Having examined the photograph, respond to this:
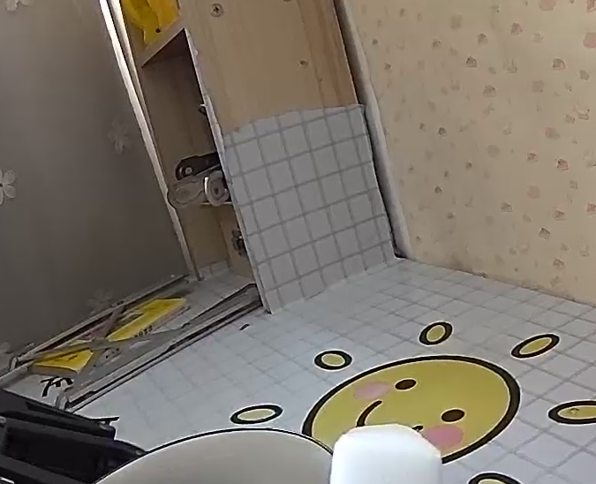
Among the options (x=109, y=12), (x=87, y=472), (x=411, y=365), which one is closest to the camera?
(x=87, y=472)

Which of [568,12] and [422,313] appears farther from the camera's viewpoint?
[422,313]

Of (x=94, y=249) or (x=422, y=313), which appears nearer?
(x=422, y=313)

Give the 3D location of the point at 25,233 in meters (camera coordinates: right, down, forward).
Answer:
(-0.287, -0.019, 0.656)

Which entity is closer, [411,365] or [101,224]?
[411,365]

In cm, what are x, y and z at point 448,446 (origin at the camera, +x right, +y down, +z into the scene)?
(7.3, 9.9, 30.4)

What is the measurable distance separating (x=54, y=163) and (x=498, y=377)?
1.661 ft

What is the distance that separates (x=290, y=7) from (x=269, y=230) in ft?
0.641

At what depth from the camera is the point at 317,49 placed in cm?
56.3

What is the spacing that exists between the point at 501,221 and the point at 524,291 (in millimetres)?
55

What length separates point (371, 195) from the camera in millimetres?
598

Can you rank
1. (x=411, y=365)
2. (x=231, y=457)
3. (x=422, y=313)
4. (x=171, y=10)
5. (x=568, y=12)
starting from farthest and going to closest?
(x=171, y=10) > (x=422, y=313) > (x=411, y=365) > (x=568, y=12) > (x=231, y=457)

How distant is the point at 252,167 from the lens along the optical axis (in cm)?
54.9

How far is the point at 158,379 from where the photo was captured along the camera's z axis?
495mm

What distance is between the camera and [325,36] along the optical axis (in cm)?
56.5

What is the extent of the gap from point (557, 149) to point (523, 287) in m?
0.118

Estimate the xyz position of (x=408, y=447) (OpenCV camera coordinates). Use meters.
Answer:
(0.017, 0.031, 0.096)

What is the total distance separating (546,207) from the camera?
1.400 ft

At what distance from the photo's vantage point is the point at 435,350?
1.343ft

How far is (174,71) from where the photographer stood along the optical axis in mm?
714

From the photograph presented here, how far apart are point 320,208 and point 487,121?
0.183m

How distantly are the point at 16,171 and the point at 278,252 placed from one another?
0.298 meters

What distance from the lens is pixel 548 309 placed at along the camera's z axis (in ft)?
1.381
